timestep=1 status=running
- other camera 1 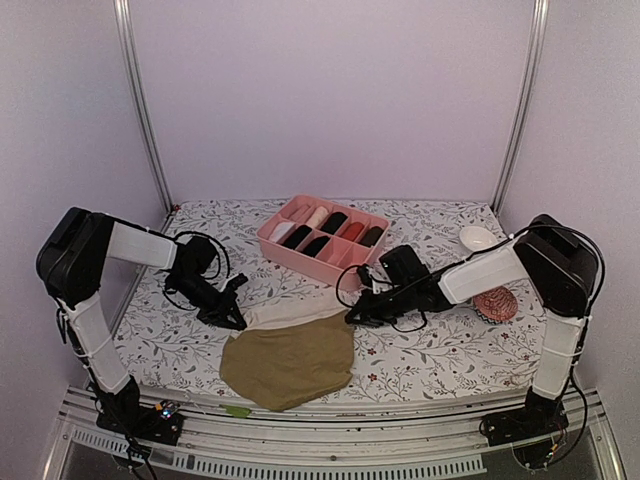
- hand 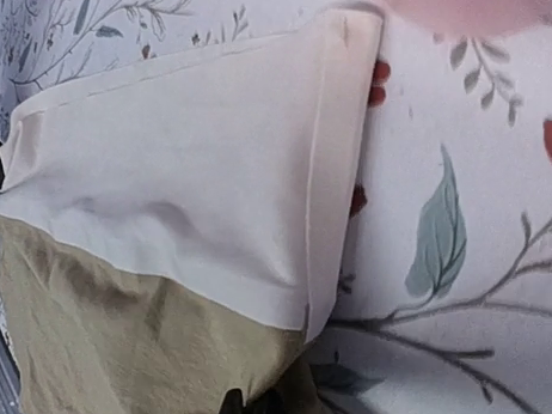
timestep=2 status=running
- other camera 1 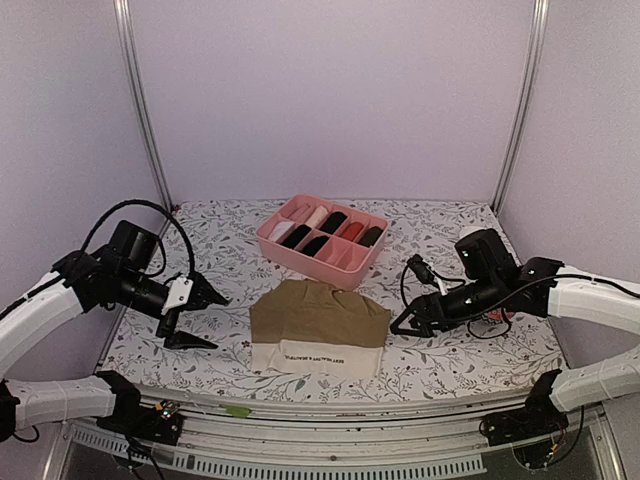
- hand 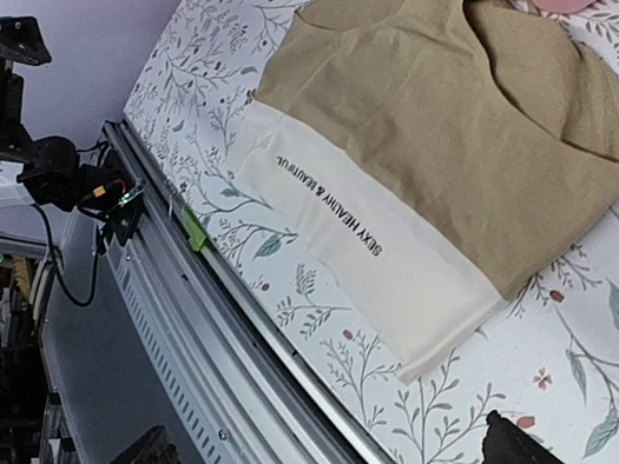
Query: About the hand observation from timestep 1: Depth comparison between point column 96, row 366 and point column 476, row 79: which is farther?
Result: Point column 96, row 366 sits farther back.
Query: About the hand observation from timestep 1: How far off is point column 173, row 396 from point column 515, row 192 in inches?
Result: Around 4.2 in, point to point.
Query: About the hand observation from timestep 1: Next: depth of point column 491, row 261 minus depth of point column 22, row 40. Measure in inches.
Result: -7.5 in.
